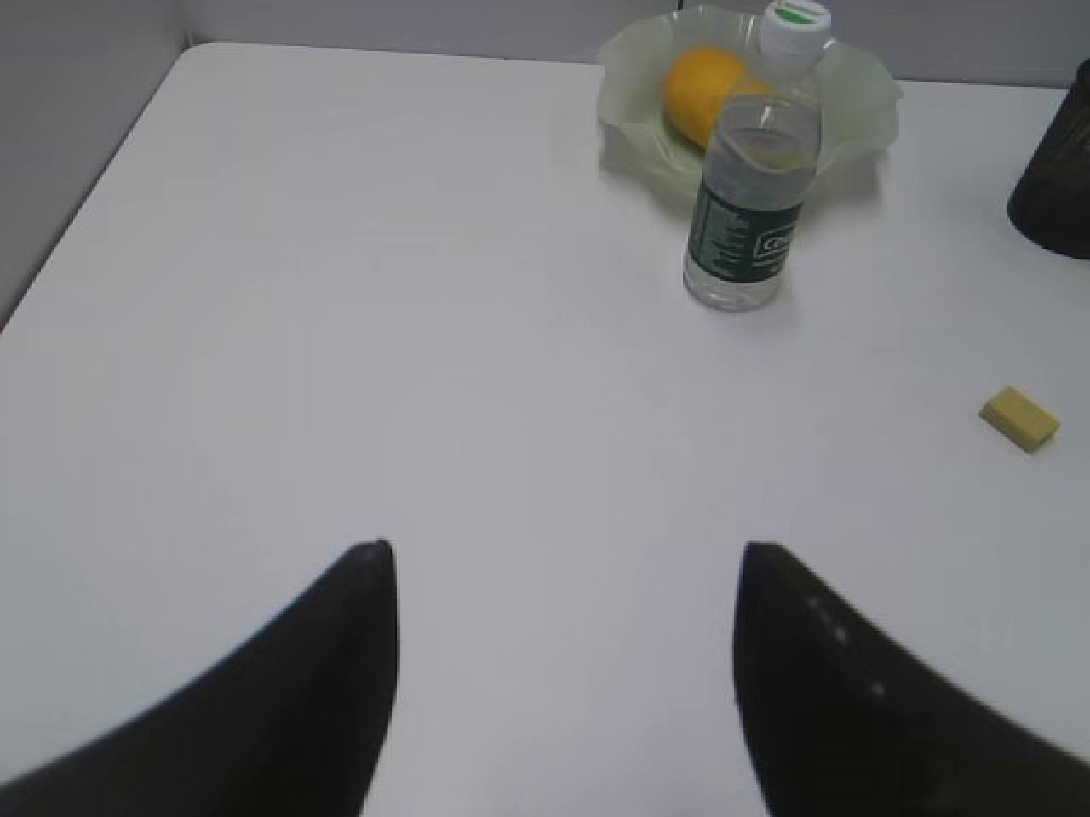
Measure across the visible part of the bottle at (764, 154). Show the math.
Actual size ≈ 5.6 cm
Edge pixels: (713, 138), (815, 171)
Apparent size = √((815 − 713)² + (171 − 138)²) = 107 px
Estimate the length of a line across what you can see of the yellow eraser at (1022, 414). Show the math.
Actual size ≈ 2.2 cm
Edge pixels: (1007, 435), (1032, 402)
Apparent size = √((1032 − 1007)² + (435 − 402)²) = 41 px
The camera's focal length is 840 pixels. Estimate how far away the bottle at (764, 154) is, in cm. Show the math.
Depth = focal length × actual size / apparent size = 840 × 5.6 / 107 = 44.0 cm
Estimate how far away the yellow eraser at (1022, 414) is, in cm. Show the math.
Depth = focal length × actual size / apparent size = 840 × 2.2 / 41 = 45.1 cm
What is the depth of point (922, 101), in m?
0.675
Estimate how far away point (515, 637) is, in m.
0.364
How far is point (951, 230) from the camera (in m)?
0.567
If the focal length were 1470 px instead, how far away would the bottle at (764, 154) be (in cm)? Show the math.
Depth = focal length × actual size / apparent size = 1470 × 5.6 / 107 = 76.9 cm
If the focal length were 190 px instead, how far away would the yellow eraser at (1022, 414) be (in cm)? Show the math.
Depth = focal length × actual size / apparent size = 190 × 2.2 / 41 = 10.2 cm
